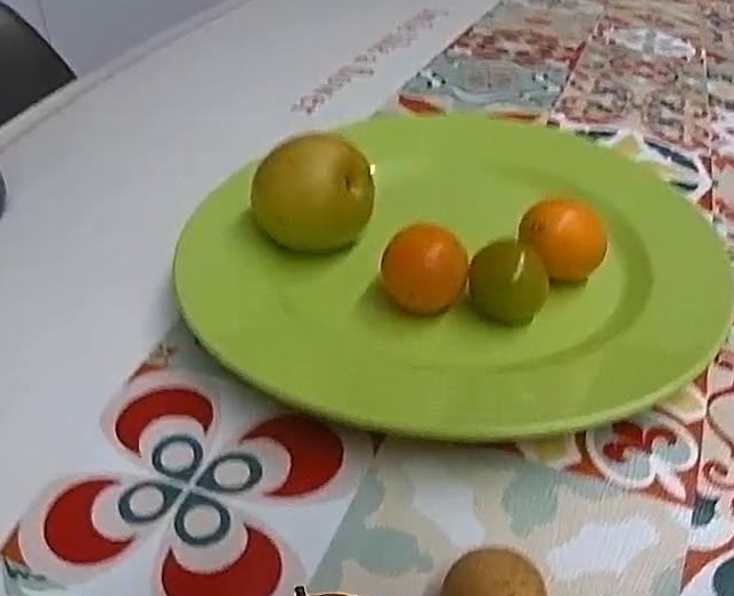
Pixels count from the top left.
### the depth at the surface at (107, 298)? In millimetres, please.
Depth: 292 millimetres.

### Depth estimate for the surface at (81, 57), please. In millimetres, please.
That's 1157 millimetres.

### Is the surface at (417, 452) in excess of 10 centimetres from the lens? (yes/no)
Yes.

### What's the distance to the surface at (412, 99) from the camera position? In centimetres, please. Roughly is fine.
44 centimetres.

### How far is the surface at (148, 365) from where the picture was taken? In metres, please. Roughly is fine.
0.25 metres from the camera.

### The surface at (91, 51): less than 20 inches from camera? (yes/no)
No.

